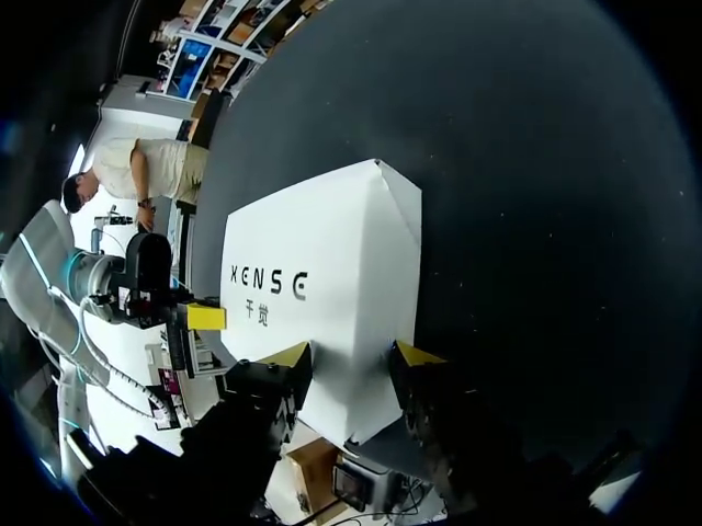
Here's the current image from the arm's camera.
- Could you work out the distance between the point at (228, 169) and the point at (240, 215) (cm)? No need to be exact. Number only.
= 27
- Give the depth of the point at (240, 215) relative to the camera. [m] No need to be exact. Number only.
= 0.19
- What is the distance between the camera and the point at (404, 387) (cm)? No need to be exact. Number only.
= 8
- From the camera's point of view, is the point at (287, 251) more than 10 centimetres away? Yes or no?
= Yes.
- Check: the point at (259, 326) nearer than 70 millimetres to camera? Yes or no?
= No.
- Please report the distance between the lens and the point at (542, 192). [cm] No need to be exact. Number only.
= 8
